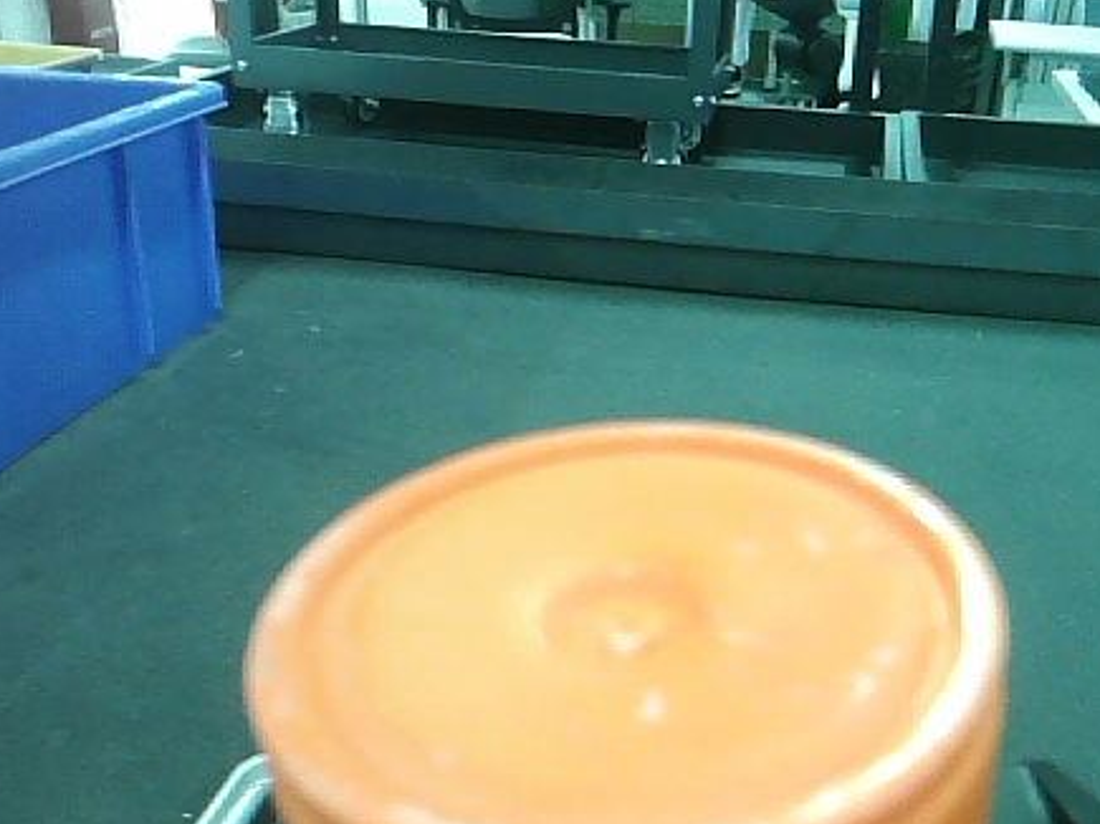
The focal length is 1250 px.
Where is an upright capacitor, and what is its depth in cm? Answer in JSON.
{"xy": [625, 678], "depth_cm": 7.5}
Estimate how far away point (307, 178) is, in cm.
110.4
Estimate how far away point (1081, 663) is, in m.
0.61
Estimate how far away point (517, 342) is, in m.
0.96
